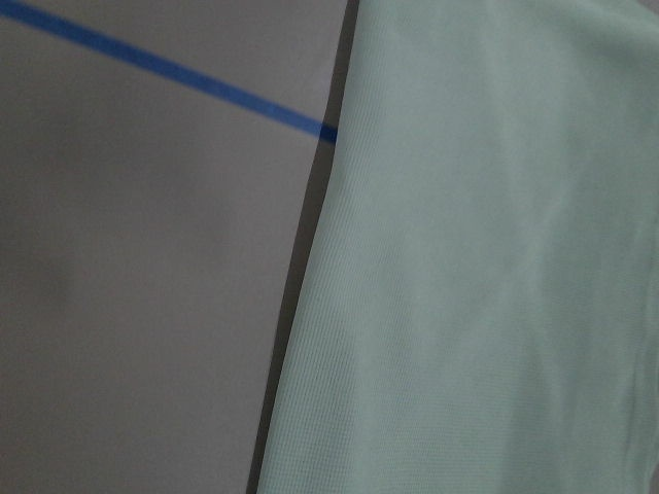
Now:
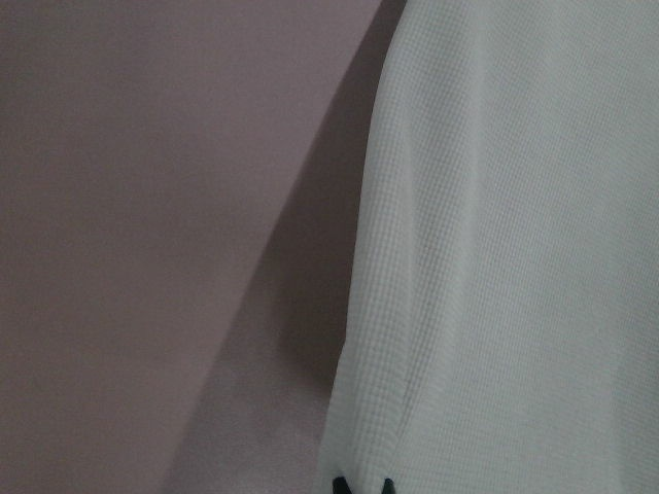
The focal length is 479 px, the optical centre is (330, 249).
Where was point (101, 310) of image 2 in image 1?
out of view
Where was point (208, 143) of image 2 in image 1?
out of view
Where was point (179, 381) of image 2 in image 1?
out of view
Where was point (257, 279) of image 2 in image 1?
out of view
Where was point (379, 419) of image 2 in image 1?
out of view
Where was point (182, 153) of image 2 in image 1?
out of view
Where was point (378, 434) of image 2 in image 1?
out of view
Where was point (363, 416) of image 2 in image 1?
out of view
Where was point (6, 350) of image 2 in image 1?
out of view
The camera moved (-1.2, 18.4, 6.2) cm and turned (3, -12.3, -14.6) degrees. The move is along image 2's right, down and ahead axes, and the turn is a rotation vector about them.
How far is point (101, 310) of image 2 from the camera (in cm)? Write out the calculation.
Match in image 1: out of view, so can't triangulate
Depth ≈ 19.2 cm
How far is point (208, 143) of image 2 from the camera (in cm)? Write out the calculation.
Match in image 1: out of view, so can't triangulate
Depth ≈ 20.1 cm
